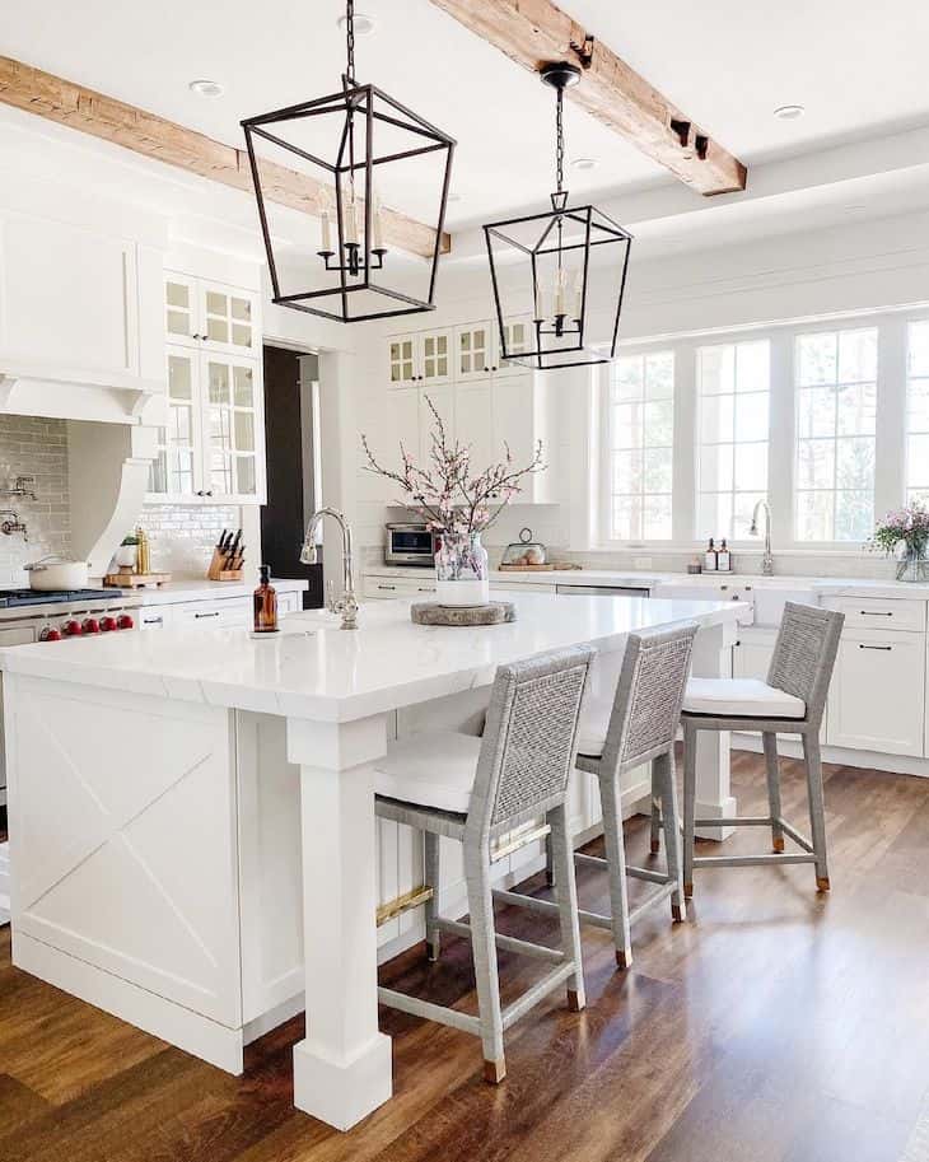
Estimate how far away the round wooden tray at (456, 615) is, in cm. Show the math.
Opposite edges: (410, 614), (515, 614)
Actual size ≈ 34.1 cm
Size in the image = 515 - 410 = 105 px
Focal length ≈ 960 px
Distance = focal length · actual size / size in the image = 960 · 34.1 / 105 = 311.8 cm
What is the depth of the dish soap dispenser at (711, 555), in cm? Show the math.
Opposite edges: (711, 538), (710, 572)
Actual size ≈ 20.4 cm
Size in the image = √((711 - 710)² + (572 - 538)²) = 34 px
Distance = focal length · actual size / size in the image = 960 · 20.4 / 34 = 576.0 cm
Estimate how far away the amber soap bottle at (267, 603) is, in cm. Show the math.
Opposite edges: (265, 564), (265, 634)
Actual size ≈ 20.7 cm
Size in the image = 634 - 564 = 70 px
Distance = focal length · actual size / size in the image = 960 · 20.7 / 70 = 283.9 cm
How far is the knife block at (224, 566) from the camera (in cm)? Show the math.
Opposite edges: (207, 573), (243, 573)
Actual size ≈ 20.9 cm
Size in the image = 243 - 207 = 36 px
Distance = focal length · actual size / size in the image = 960 · 20.9 / 36 = 557.3 cm
